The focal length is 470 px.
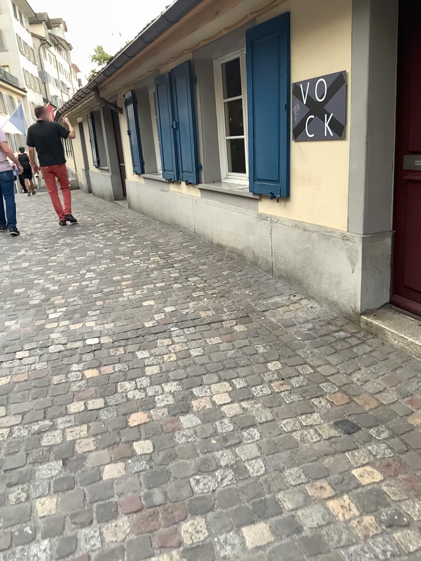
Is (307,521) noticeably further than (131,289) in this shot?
No

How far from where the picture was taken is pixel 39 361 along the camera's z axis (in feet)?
9.28

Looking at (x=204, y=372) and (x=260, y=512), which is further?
(x=204, y=372)

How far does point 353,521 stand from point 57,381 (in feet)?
5.52

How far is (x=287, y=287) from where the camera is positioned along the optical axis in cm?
372

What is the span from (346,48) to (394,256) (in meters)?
1.27

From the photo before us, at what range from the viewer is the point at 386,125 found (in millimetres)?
2719

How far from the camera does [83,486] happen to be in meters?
1.86

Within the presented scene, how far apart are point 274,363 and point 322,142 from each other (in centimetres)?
147

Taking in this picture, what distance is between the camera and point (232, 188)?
4.43 m

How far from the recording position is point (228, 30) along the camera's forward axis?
3945mm

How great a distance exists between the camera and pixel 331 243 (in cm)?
314

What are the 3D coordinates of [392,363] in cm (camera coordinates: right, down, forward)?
(99, 46, 256)

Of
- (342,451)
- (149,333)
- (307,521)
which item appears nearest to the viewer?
(307,521)

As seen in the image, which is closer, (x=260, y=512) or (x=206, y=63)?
(x=260, y=512)

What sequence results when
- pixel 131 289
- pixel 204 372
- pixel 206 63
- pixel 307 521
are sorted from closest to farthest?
pixel 307 521 < pixel 204 372 < pixel 131 289 < pixel 206 63

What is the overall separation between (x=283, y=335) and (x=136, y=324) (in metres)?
1.02

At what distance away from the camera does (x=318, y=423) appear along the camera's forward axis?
2154mm

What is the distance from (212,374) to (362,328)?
1007 millimetres

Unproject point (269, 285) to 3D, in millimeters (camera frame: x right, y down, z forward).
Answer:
(475, 49, 3809)

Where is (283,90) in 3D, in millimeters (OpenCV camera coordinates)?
(513, -1357, 3361)

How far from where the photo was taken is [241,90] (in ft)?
12.9

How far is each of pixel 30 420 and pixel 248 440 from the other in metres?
1.06
